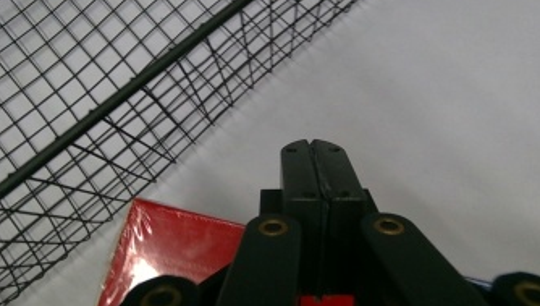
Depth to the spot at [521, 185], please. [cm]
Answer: 16.7 cm, roughly.
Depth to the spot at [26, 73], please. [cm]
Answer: 19.1 cm, roughly.
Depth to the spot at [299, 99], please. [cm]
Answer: 18.1 cm, roughly.
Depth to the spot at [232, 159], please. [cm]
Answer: 17.6 cm, roughly.
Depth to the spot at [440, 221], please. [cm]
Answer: 16.5 cm, roughly.
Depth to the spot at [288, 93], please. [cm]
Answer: 18.2 cm, roughly.
